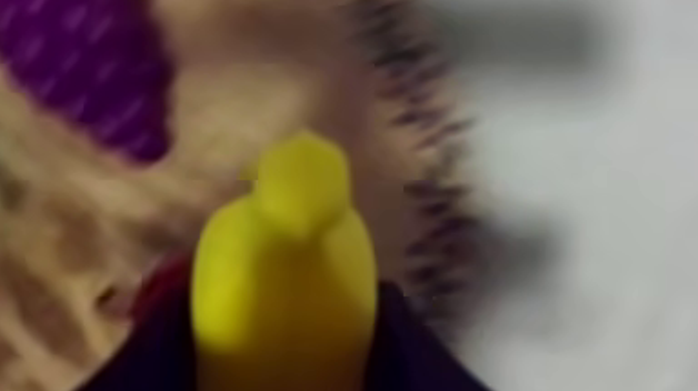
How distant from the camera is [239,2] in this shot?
27.3cm

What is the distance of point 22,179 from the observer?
0.287 m

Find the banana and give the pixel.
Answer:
(286, 308)

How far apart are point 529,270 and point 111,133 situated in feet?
0.564

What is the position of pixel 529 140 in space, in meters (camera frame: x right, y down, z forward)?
(0.072, -0.021, 0.274)

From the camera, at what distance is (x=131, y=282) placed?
284 millimetres

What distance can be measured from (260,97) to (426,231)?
8.3 centimetres

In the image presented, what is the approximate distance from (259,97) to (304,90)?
0.061 feet

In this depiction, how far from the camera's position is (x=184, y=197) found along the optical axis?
282mm

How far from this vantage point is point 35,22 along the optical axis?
0.777 feet

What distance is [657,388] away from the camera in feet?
0.896

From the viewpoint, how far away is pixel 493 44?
0.274 m

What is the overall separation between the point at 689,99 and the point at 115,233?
0.810 feet

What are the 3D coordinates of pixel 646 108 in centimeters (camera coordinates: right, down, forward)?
(12.2, -3.5, 27.1)

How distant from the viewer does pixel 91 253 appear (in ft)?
0.935

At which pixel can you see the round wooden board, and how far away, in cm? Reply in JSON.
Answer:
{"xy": [239, 30], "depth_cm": 27.4}
